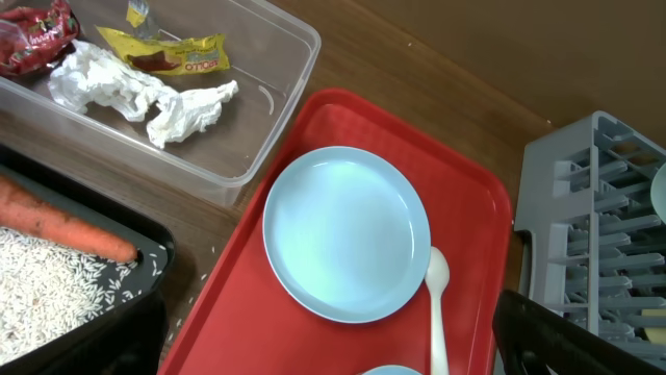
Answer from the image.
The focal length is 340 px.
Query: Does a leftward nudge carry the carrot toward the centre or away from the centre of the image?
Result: away from the centre
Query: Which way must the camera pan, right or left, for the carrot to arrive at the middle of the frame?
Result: left
